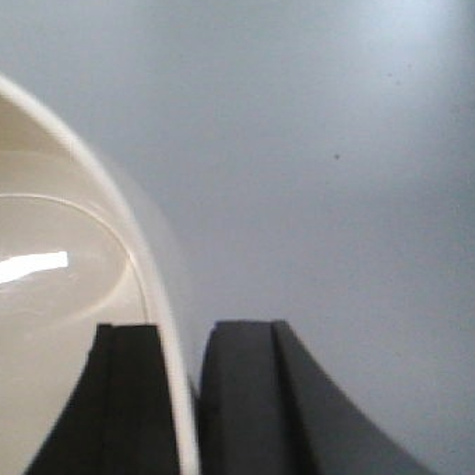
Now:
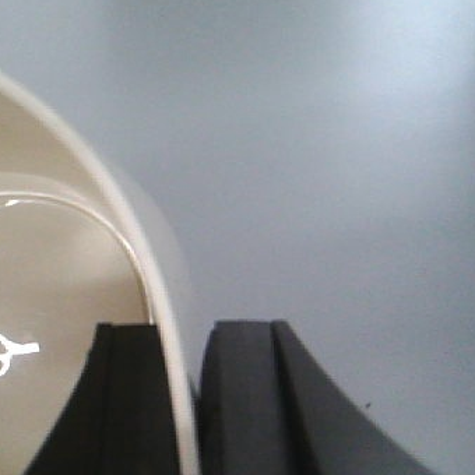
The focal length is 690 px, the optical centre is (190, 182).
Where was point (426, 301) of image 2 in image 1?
[426, 290]
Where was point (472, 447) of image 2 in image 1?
[472, 439]
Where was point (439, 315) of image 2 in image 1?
[439, 304]
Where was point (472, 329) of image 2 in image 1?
[473, 319]
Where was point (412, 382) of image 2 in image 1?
[411, 372]
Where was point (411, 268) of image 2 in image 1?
[410, 258]
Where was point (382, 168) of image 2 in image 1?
[382, 157]
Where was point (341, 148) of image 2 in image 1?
[341, 138]
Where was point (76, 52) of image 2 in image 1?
[74, 42]
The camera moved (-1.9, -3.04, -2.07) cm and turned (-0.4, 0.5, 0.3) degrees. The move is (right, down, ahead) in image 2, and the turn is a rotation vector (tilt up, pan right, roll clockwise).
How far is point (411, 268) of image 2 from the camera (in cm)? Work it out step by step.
Same point in image 1: (410, 258)
Lens distortion: small
With the camera's turn undone = (410, 258) rotated by (0.4, -0.5, -0.3) degrees = (404, 252)
Disparity in y = 252 - 268 = -16 px
Pixels from centre = 252 - 182 = 70 px
Depth = (focal length × move down - pixels from centre × move ahead) / disparity = (690 × (-3.04) - 70 × (-2.07)) / (-16) = (-2097.6 - (-144.9)) / (-16) = -1952.7 / (-16) = 122.0 cm
